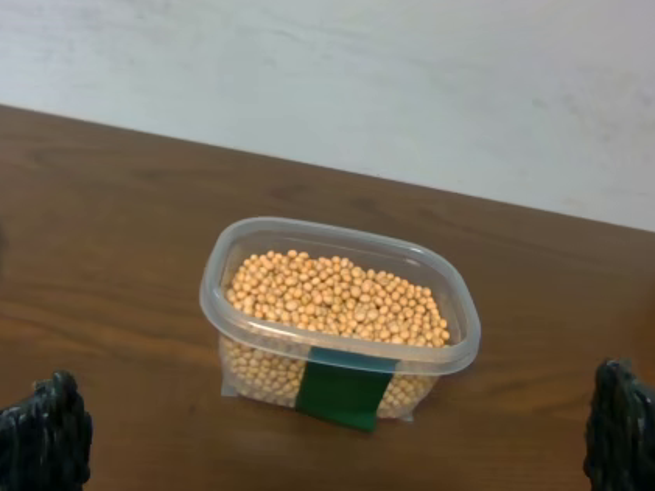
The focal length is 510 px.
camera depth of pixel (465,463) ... 29.0 cm
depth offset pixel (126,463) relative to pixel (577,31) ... -29.4 cm
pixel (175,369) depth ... 30.8 cm
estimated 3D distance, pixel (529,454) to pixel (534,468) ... 1.0 cm
